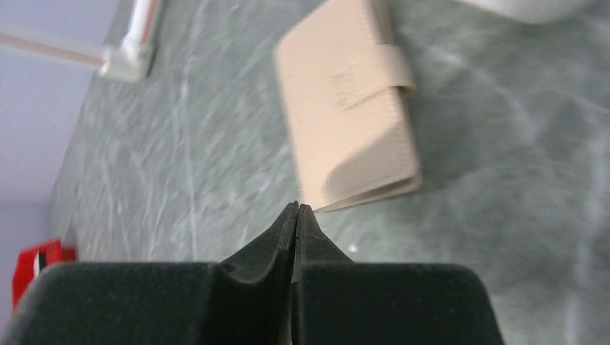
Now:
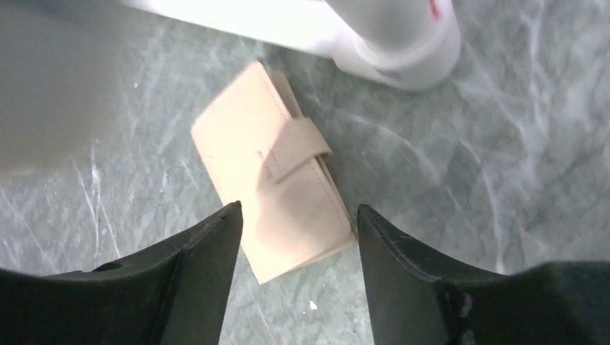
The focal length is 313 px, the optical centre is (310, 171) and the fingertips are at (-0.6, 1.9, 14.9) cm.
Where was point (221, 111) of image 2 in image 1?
[308, 32]
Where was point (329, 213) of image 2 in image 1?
[396, 149]
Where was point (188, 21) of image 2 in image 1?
out of view
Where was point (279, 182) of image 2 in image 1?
[349, 108]
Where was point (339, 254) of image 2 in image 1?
[393, 201]
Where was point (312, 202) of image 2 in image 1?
[380, 133]
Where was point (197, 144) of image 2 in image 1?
[278, 64]
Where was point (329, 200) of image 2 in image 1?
[398, 135]
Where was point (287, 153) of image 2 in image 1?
[364, 80]
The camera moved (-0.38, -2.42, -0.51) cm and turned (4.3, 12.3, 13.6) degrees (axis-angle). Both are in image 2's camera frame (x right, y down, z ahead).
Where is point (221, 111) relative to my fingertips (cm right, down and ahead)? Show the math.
Match in image 1: (308, 32)
Lens distortion: small
Corrected for the turn = (308, 32) rotated by (-4.3, -12.3, -13.6) degrees = (211, 67)
Parallax in y = 67 - 111 = -44 px
Pixels from centre = 67 - 171 = -104 px
Depth = (focal length * move down - pixels from centre * move ahead) / parallax = (313 * (-2.42) - (-104) * (-0.51)) / (-44) = (-757.46 - 53.04) / (-44) = -810.5 / (-44) = 18.4 cm
Right of the camera = (x - centre x) * depth / focal length = (221 - 310) * 18.4 / 313 = -5.2 cm
Down from the camera = (y - centre y) * depth / focal length = (111 - 171) * 18.4 / 313 = -3.5 cm
Offset = (right, down, depth) - fingertips = (-5.2, -3.5, 18.4) - (-0.6, 1.9, 14.9) = (-4.6, -5.4, 3.5) cm
Between the fingers? no
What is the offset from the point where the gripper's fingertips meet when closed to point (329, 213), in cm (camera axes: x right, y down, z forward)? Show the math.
Match in image 1: (396, 149)
Lens distortion: small
Corrected for the turn = (396, 149) rotated by (-4.3, -12.3, -13.6) degrees = (323, 162)
Parallax in y = 162 - 213 = -51 px
Pixels from centre = 162 - 171 = -9 px
Depth = (focal length * move down - pixels from centre * move ahead) / parallax = (313 * (-2.42) - (-9) * (-0.51)) / (-51) = (-757.46 - 4.59) / (-51) = -762.05 / (-51) = 14.9 cm
Right of the camera = (x - centre x) * depth / focal length = (329 - 310) * 14.9 / 313 = 0.9 cm
Down from the camera = (y - centre y) * depth / focal length = (213 - 171) * 14.9 / 313 = 2.0 cm
Offset = (right, down, depth) - fingertips = (0.9, 2.0, 14.9) - (-0.6, 1.9, 14.9) = (1.5, 0.1, 0.0) cm
Between the fingers? yes
